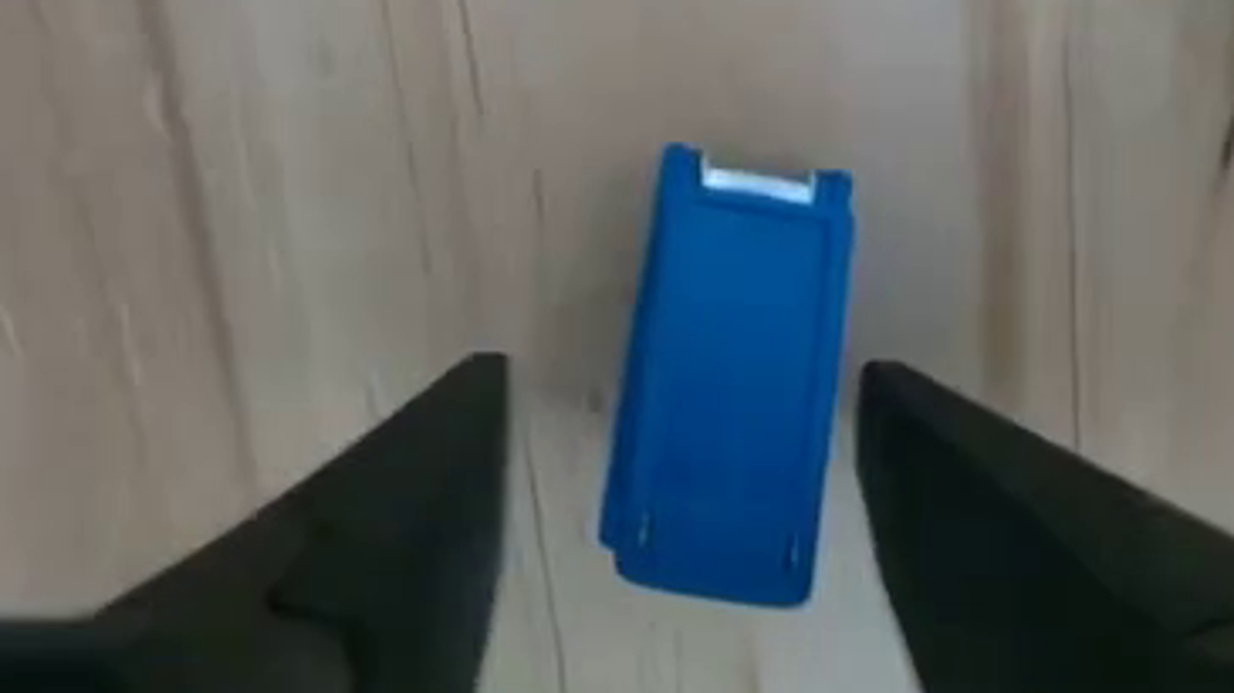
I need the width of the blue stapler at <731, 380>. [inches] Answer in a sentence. The estimated width of the blue stapler at <731, 380> is 0.7 inches.
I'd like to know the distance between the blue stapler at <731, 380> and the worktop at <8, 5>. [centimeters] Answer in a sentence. The estimated distance from the worktop at <8, 5> to the blue stapler at <731, 380> is 7.7 centimeters.
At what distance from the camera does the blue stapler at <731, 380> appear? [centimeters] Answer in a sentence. From where the picture was taken, the blue stapler at <731, 380> is about 9.6 centimeters away.
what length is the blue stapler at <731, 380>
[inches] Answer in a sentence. Tip to tip, the blue stapler at <731, 380> measures about 1.5 inches.
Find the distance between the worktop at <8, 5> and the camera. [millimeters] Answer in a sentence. Seen from the camera, the worktop at <8, 5> lies at a depth of 105 millimeters.
